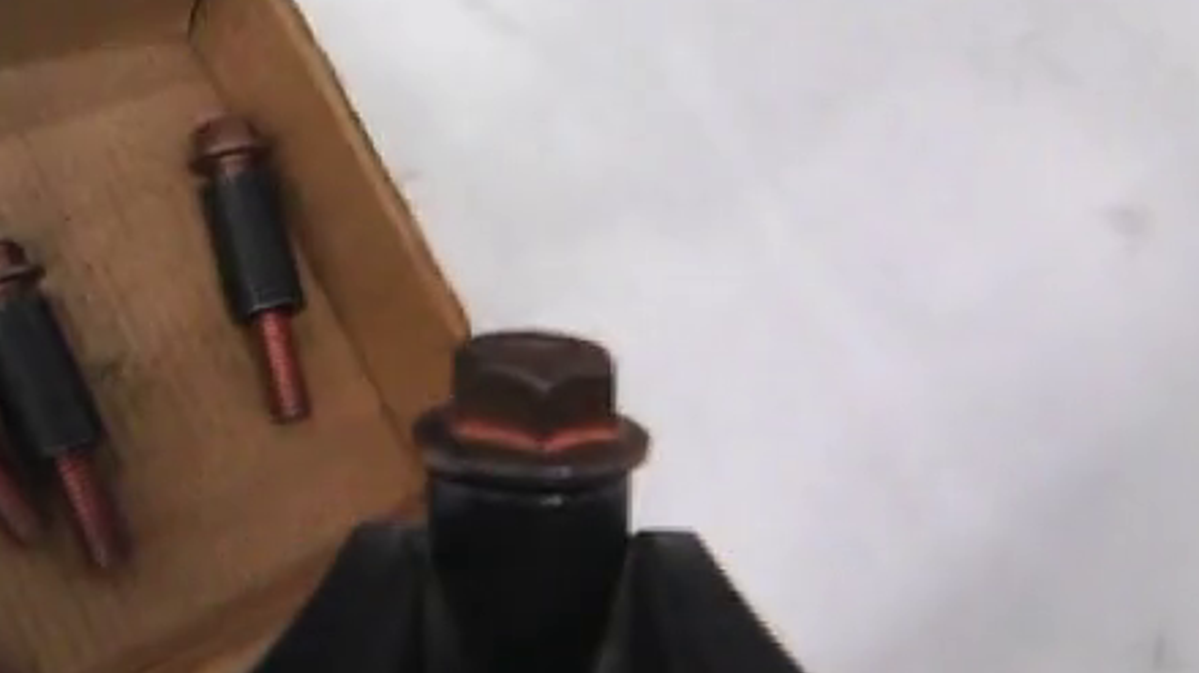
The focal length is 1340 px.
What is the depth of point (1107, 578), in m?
0.38
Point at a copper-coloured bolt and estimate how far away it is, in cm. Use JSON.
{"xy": [230, 156], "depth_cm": 28.9}
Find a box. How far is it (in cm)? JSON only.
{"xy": [17, 96], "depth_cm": 28.6}
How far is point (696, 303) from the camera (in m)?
0.35
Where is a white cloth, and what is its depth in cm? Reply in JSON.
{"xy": [914, 104], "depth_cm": 40.6}
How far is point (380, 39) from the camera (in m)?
0.33
